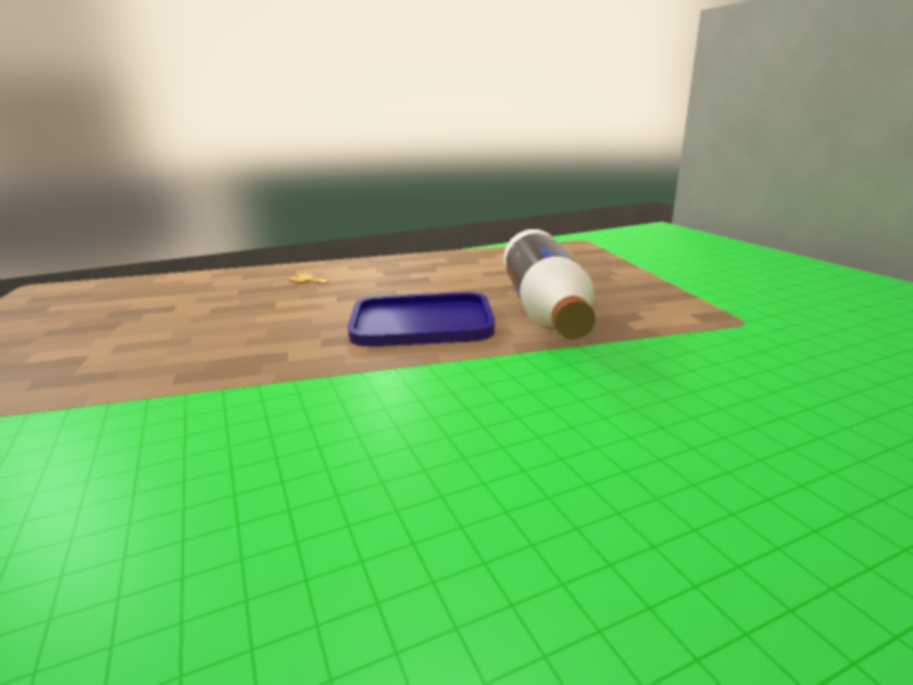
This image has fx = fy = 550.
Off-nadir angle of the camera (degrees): 66
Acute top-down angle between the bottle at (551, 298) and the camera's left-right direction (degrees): 87
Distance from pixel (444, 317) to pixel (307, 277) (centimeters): 20.2
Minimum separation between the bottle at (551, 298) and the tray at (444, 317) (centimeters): 2.6
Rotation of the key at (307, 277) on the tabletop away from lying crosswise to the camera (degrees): 26
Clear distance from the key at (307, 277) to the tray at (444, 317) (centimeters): 9.5
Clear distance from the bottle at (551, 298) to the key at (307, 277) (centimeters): 19.2
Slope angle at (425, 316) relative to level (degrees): 0
